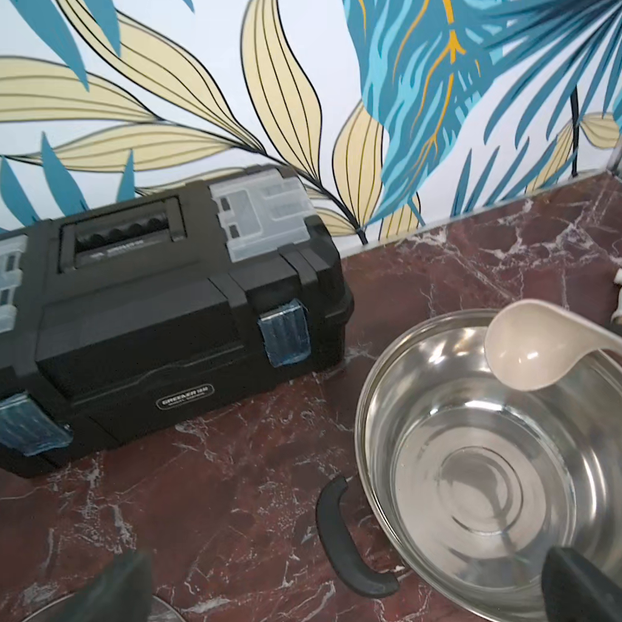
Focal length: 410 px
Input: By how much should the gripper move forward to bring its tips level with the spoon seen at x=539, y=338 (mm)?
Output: ~250 millimetres
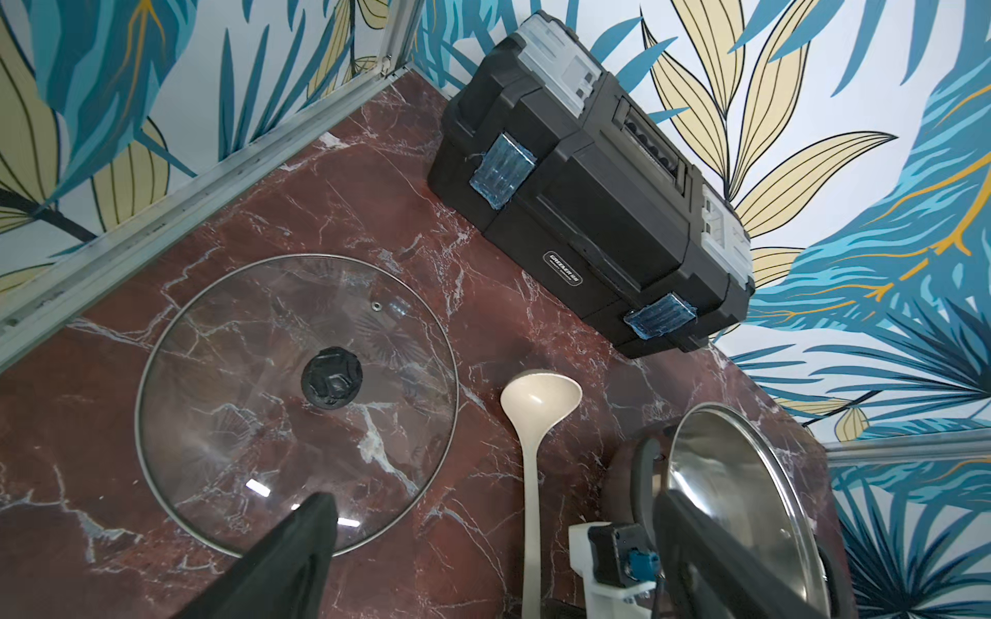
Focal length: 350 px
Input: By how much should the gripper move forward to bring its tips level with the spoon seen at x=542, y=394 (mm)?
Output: ~232 millimetres
